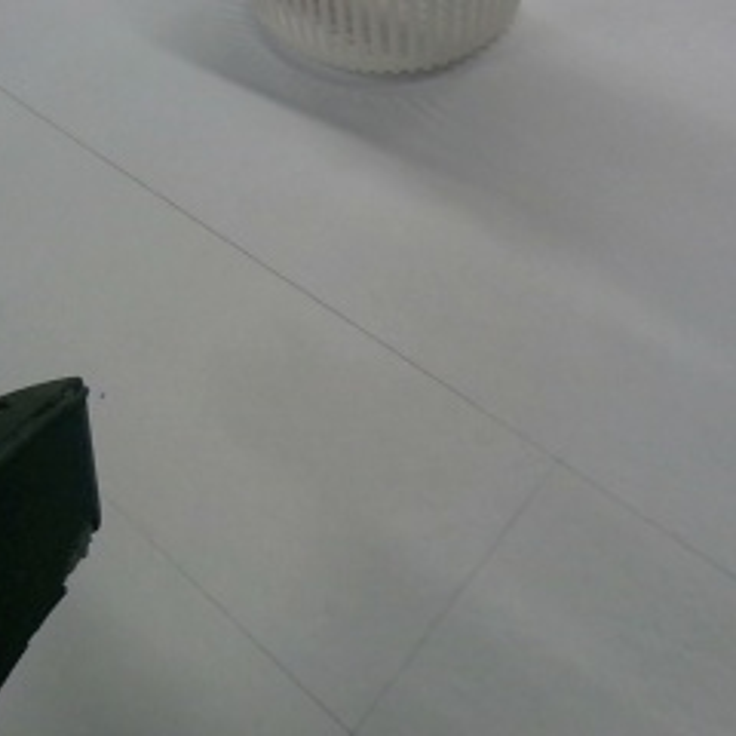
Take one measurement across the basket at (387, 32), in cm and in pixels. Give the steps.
Real size: about 9.5 cm
Edges: (271, 38), (498, 38)
Apparent size = 498 - 271 = 227 px
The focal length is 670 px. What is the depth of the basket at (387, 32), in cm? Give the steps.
Depth = focal length * real size / apparent size = 670 * 9.5 / 227 = 28.0 cm
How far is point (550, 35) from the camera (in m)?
0.277
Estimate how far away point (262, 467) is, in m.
0.198
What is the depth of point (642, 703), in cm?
15.9
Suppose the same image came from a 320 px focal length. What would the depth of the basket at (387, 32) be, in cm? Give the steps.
Depth = focal length * real size / apparent size = 320 * 9.5 / 227 = 13.4 cm
